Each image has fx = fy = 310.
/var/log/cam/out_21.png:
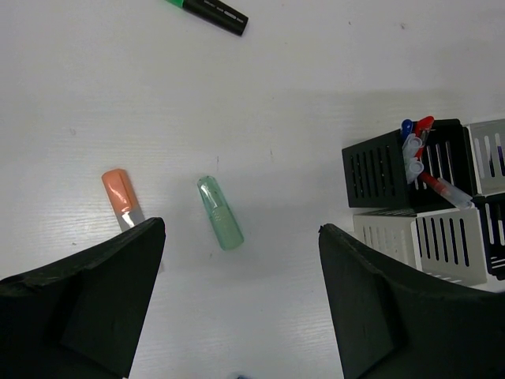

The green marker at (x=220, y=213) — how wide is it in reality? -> 1.0 inches
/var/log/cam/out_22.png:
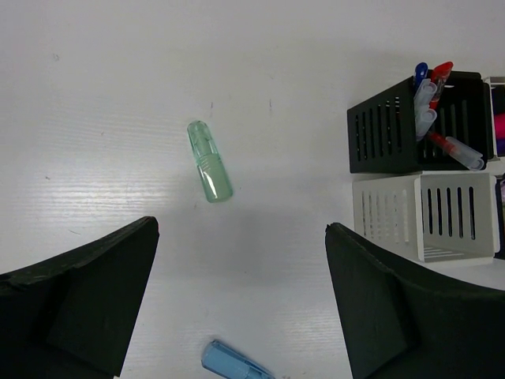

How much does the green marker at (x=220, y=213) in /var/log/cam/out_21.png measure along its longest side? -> 3.4 inches
